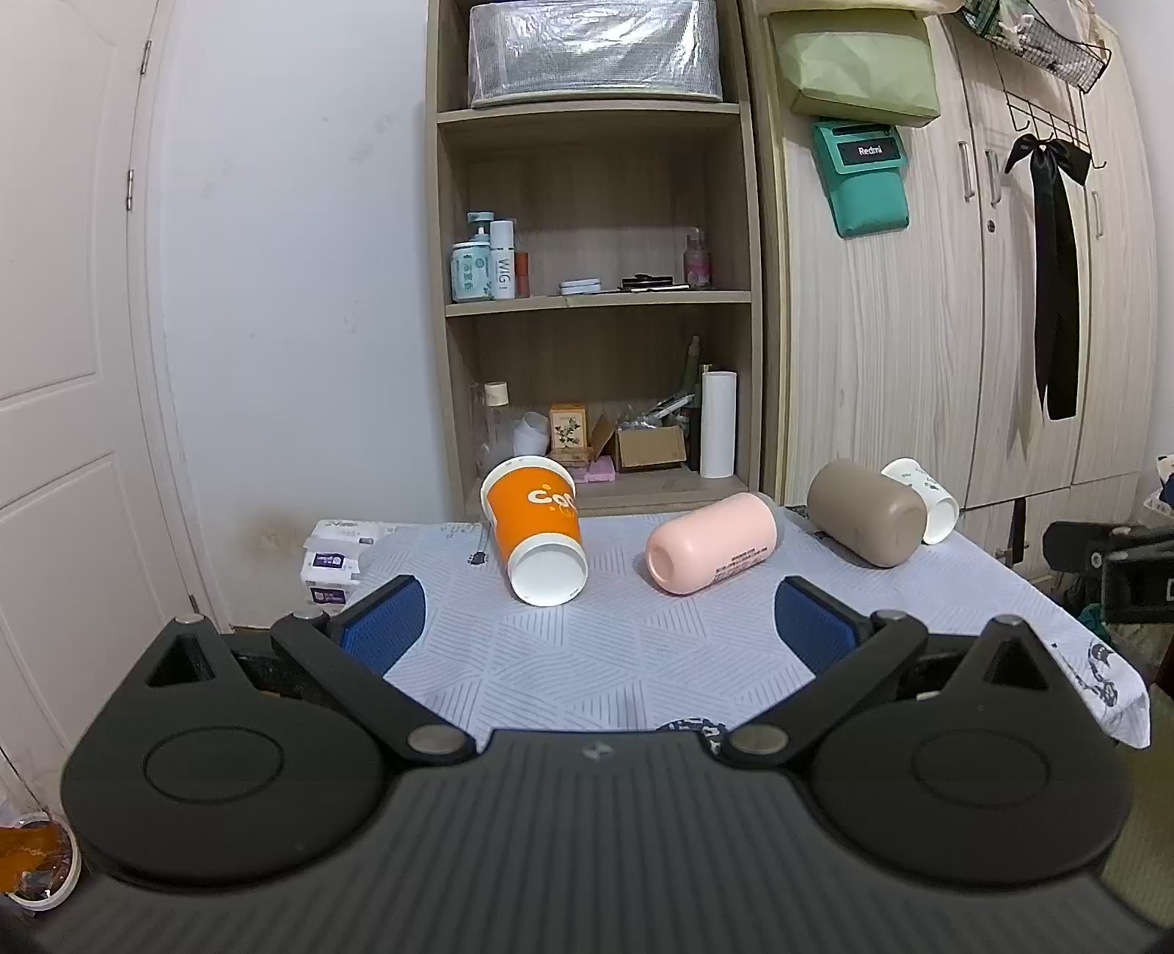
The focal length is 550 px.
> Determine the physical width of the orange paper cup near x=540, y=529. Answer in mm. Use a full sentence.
Width-wise, the orange paper cup near x=540, y=529 comes in at 71 mm.
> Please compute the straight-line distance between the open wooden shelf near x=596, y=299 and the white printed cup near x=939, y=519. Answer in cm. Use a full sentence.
The open wooden shelf near x=596, y=299 and the white printed cup near x=939, y=519 sit about 55.2 cm from each other.
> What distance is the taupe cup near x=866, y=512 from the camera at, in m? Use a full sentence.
Relative to the camera, the taupe cup near x=866, y=512 sits at a depth of 0.429 m.
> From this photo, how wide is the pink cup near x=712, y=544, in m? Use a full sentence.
To grasp the pink cup near x=712, y=544, the gripper must open about 0.061 m.
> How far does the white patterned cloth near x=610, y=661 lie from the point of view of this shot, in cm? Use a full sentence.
The estimated depth of the white patterned cloth near x=610, y=661 from the camera is 34.5 cm.
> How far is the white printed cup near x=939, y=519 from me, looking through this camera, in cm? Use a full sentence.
From the viewpoint of this photo, the white printed cup near x=939, y=519 is 45.9 cm away.
